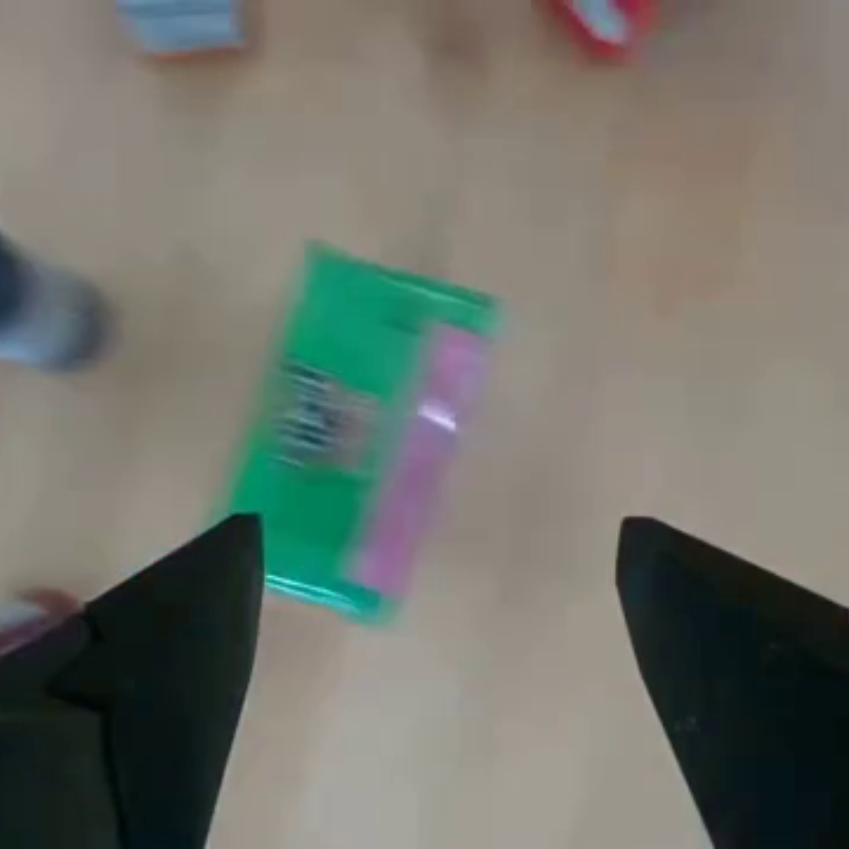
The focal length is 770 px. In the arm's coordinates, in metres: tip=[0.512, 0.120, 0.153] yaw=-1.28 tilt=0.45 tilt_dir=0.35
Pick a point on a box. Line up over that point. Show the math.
Box: pixel (369, 437)
Going straight down, the gripper lands at: (437, 533)
Offset right in the image ≈ -0.012 m
Offset up in the image ≈ 0.018 m
Image right, in the arm's axes = (cos(yaw), sin(yaw)) = (cos(-1.28), sin(-1.28)) = (0.287, -0.958)
Image up, in the arm's axes = (-sin(yaw), cos(yaw)) = (0.958, 0.287)
Move = offset right * image right + offset up * image up = -0.012 * (0.287, -0.958) + 0.018 * (0.958, 0.287) = (0.014, 0.017) m
Goal = tip + move = (0.512, 0.120) + (0.014, 0.017) = (0.526, 0.137) m
Length of the move = sqrt(0.014^2 + 0.017^2) = 0.022 m
Lined up already (within 0.02 m)? 0.022 >= 0.02, so no
